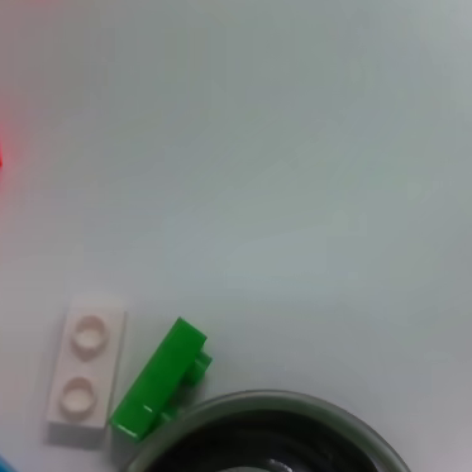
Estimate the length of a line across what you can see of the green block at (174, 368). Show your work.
Actual size ≈ 3.2 cm
Endpoints: (129, 436), (200, 331)
Size in pixels = √((200 - 129)² + (436 - 331)²) = 127 px
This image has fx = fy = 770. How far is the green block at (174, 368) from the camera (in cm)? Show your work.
Distance from the camera = focal length · actual size / size in pixels = 770 · 3.2 / 127 = 19.4 cm
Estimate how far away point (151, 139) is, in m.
0.234
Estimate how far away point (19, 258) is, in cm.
22.0
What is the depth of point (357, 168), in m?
0.235
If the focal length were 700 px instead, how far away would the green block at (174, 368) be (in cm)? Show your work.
Distance from the camera = focal length · actual size / size in pixels = 700 · 3.2 / 127 = 17.6 cm
